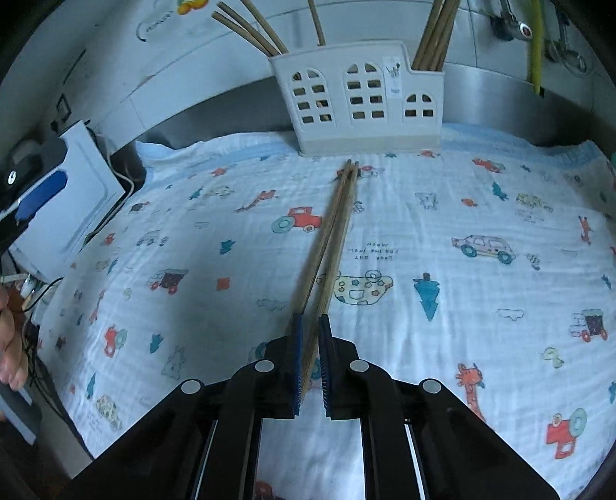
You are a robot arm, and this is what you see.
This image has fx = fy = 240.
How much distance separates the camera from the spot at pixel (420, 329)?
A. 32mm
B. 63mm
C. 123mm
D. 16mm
C.
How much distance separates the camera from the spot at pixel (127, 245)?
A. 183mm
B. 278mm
B.
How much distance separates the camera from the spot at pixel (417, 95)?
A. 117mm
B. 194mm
B.
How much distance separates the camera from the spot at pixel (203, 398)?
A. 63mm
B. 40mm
A.
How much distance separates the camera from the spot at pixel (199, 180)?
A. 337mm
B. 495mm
A.
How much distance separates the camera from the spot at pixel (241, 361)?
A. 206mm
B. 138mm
B.
